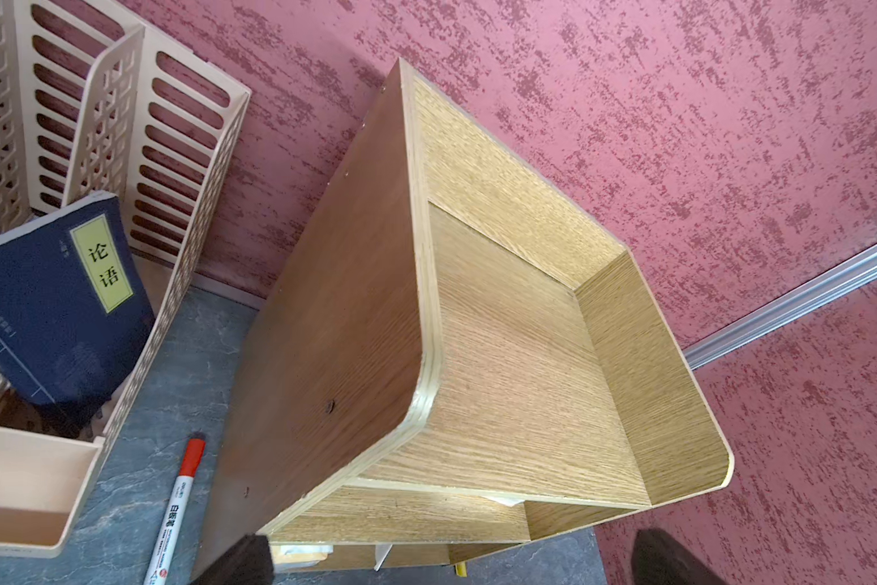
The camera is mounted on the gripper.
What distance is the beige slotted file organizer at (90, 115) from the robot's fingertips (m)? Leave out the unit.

0.389

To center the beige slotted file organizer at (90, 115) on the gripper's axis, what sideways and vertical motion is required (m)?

0.271 to the left and 0.097 up

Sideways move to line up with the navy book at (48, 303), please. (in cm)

33.1 to the left

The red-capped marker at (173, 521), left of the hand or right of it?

left

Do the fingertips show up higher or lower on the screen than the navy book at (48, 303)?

lower

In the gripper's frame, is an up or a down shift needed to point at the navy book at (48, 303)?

down

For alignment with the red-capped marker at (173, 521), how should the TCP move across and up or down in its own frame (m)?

0.275 to the left and 0.236 down

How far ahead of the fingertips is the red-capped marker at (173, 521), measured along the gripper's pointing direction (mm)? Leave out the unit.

194

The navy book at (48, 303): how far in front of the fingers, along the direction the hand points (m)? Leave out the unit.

0.226

